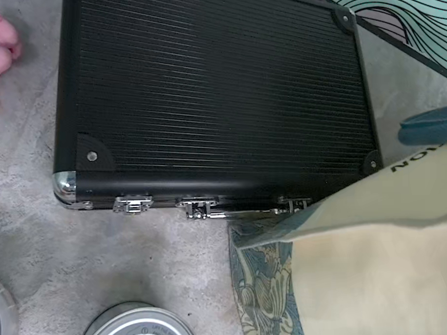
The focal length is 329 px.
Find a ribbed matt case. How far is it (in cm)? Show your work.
Position in the image: (214, 84)
Edges: (59, 73), (367, 91)
Size in the image = sqrt((367 - 59)^2 + (91 - 73)^2) = 309 px
Real size ≈ 28.6 cm
Distance = focal length * real size / size in the image = 329 * 28.6 / 309 = 30.5 cm
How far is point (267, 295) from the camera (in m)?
0.237
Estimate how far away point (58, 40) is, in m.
0.294
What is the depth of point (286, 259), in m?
0.211
